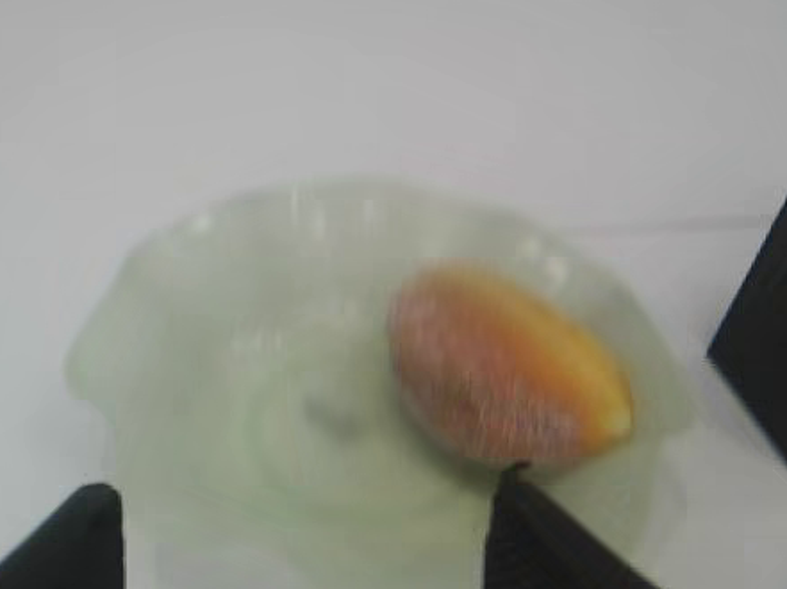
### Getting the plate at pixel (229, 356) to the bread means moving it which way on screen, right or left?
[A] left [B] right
B

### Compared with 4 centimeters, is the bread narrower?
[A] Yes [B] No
B

